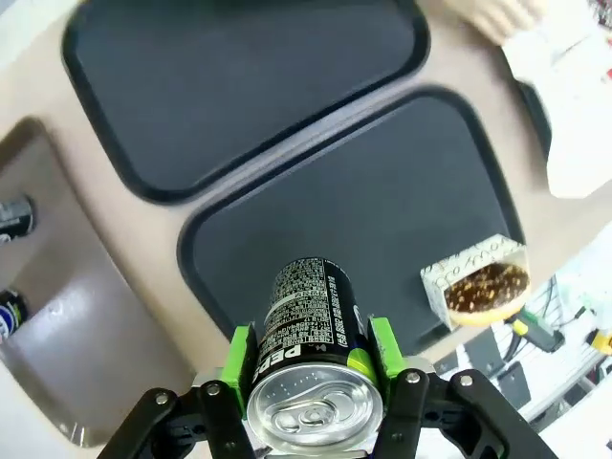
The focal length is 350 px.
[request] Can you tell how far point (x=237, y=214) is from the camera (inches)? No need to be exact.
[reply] 13 in
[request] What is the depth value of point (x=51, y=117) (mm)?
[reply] 286 mm
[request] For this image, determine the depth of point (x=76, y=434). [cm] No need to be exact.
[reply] 38 cm
